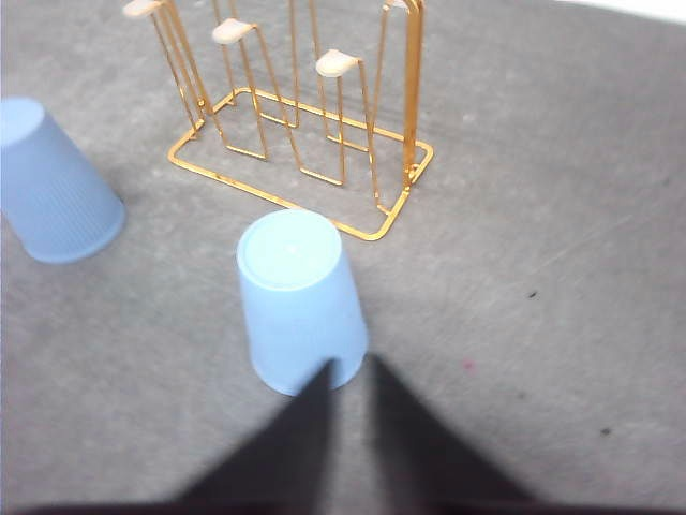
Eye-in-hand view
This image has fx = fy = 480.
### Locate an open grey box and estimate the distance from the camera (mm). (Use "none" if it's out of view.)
none

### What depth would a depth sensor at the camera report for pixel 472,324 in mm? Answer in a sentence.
It's about 348 millimeters away.

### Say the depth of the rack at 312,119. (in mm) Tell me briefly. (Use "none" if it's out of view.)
Approximately 493 millimeters.

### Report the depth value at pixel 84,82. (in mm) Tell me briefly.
547 millimeters.

